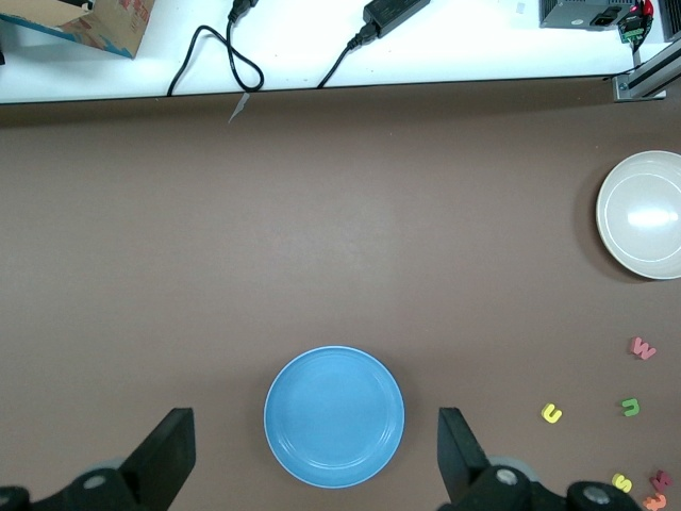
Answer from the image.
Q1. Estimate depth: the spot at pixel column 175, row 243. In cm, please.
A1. 60.8cm

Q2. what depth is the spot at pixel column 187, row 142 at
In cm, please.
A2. 61.8cm

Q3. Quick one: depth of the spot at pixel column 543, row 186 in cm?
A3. 63.8cm

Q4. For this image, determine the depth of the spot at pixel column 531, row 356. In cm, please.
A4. 62.0cm

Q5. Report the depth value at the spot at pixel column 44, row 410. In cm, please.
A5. 58.6cm

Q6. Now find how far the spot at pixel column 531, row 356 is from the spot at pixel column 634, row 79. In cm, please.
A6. 45.4cm

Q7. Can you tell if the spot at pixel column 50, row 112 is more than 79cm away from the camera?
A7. no

